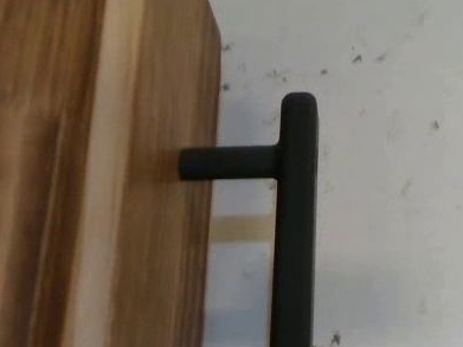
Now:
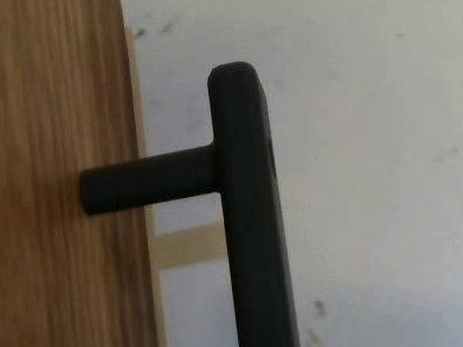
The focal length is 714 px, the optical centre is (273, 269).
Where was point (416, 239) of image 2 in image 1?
out of view
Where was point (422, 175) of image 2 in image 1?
out of view
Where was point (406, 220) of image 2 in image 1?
out of view
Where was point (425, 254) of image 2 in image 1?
out of view
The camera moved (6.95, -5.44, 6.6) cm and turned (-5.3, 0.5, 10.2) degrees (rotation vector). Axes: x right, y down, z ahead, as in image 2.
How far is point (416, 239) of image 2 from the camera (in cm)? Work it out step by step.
Match in image 1: out of view, so can't triangulate
Depth ~ 26.8 cm
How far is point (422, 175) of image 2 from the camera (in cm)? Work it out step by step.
Match in image 1: out of view, so can't triangulate
Depth ~ 27.2 cm
